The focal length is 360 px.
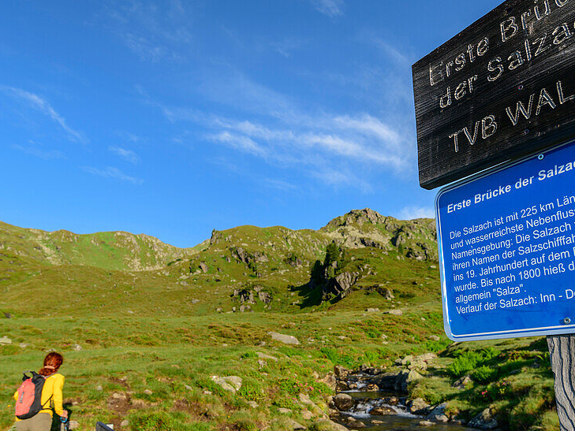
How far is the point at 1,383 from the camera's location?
1390cm

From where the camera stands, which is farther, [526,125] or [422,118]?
[422,118]

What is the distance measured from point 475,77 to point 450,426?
60.6 feet

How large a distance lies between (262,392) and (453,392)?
12.4 metres

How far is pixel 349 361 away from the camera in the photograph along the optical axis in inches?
1427

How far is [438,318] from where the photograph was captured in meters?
61.6

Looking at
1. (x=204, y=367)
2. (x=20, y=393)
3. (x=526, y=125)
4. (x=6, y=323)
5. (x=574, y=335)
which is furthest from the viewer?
(x=6, y=323)

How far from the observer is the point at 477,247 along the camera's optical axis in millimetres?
2920

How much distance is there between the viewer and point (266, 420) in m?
14.0

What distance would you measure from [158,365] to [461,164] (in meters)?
18.3

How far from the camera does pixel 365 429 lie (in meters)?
16.7

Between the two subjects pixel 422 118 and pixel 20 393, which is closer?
pixel 422 118

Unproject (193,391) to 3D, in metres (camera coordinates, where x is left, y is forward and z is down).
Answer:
(3.82, 14.75, 7.38)

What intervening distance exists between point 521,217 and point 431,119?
4.85 feet

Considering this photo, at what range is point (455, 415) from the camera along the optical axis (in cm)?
1737

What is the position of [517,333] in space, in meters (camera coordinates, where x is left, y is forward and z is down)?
(-1.71, 2.43, 0.88)

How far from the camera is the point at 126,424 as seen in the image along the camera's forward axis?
12.0 meters

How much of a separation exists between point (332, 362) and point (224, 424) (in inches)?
925

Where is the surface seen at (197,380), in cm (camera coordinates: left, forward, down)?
(395, 1596, 744)

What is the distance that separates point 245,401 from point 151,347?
15614 millimetres

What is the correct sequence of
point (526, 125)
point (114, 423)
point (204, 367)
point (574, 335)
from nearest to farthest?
point (574, 335) < point (526, 125) < point (114, 423) < point (204, 367)

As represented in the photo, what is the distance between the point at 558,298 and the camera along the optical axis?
2285mm

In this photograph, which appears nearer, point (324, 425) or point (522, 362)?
point (324, 425)
